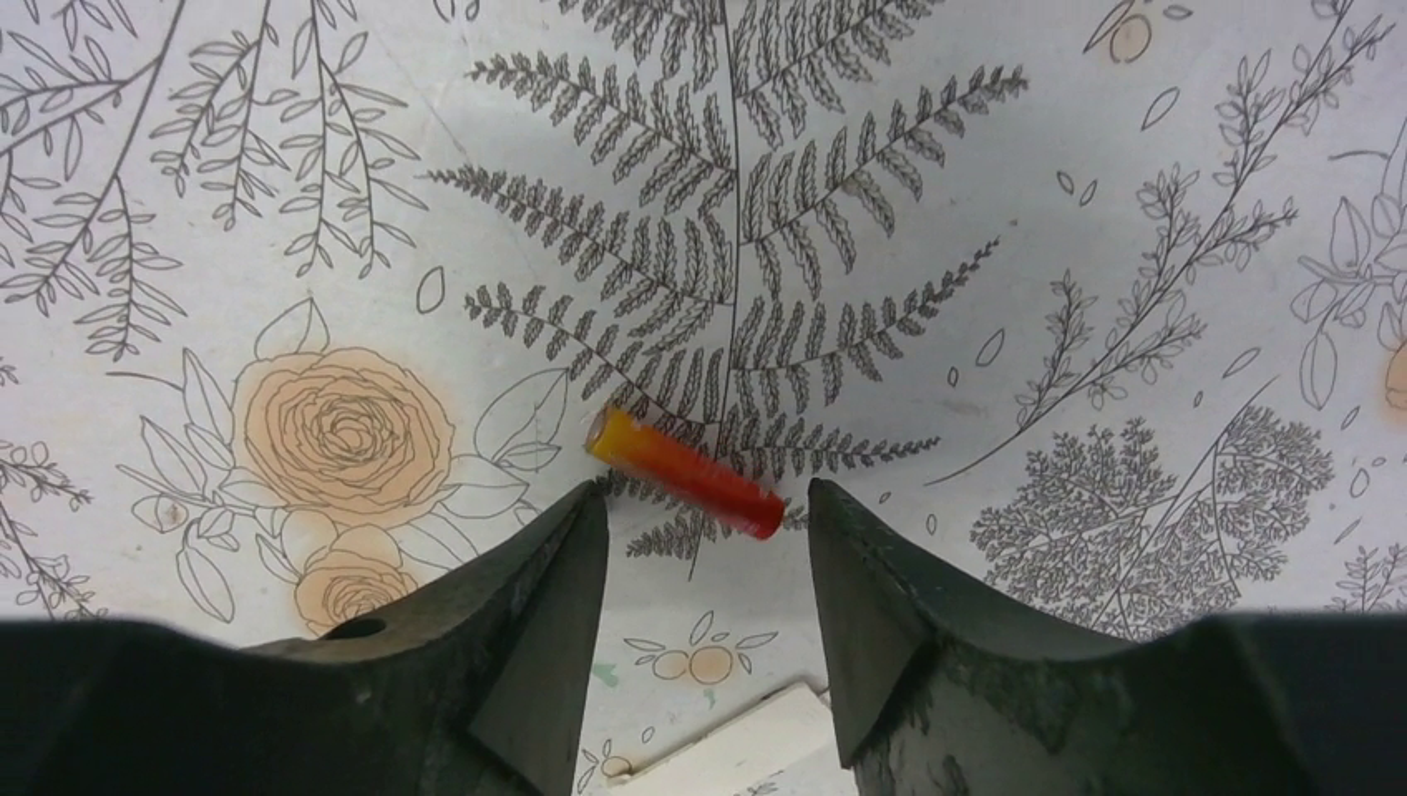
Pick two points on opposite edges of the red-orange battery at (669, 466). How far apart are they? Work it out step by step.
True size ~ 4.5 cm
Endpoints: (592, 425), (779, 526)
Size in the image = sqrt((779 - 592)**2 + (526 - 425)**2) = 213 px
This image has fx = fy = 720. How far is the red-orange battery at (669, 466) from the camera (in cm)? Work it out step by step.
Depth = focal length * true size / size in the image = 720 * 4.5 / 213 = 15.2 cm
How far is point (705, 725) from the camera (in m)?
0.19
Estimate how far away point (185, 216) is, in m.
0.12
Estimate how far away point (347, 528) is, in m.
0.15
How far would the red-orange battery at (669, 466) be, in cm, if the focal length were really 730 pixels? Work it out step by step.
Depth = focal length * true size / size in the image = 730 * 4.5 / 213 = 15.4 cm
